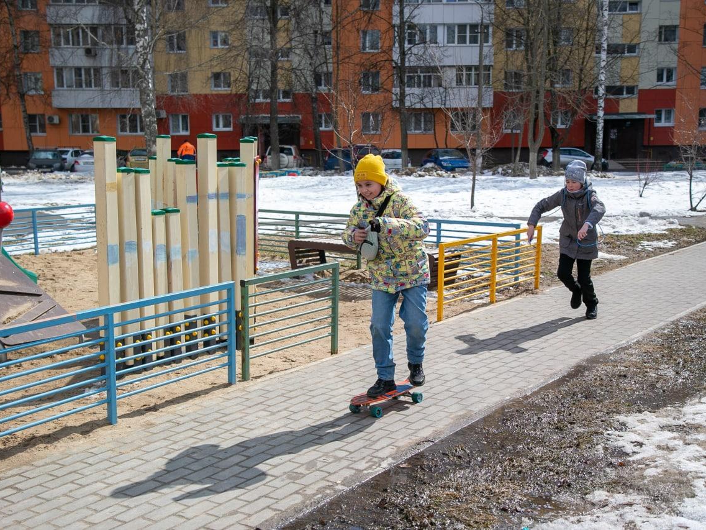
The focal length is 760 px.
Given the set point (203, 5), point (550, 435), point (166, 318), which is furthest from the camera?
point (203, 5)

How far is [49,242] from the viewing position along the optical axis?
15528mm

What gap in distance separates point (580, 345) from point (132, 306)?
4.51 meters

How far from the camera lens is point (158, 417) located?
5.66 m

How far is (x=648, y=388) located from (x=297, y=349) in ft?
11.2

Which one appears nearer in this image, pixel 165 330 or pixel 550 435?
pixel 550 435

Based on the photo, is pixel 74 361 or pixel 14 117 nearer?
pixel 74 361

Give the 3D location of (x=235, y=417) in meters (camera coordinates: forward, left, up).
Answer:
(5.64, 0.87, -1.13)

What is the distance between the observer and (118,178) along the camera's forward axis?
265 inches

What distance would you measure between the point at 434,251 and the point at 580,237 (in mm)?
4103

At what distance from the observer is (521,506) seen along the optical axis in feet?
13.9

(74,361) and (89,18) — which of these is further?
(89,18)

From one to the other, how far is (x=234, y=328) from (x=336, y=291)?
4.77ft

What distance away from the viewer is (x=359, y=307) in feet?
33.1

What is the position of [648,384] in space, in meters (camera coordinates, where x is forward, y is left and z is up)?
(6.41, -2.49, -1.01)

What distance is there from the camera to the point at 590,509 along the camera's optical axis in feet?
13.7

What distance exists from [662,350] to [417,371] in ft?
9.61

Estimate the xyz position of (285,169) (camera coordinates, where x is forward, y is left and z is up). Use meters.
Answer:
(36.91, 3.27, 4.60)

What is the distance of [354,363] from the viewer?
7105mm

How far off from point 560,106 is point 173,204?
37584 millimetres

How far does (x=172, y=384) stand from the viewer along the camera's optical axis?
262 inches

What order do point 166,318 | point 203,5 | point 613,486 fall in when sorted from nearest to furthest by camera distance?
1. point 613,486
2. point 166,318
3. point 203,5

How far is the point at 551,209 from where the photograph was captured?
8597 millimetres
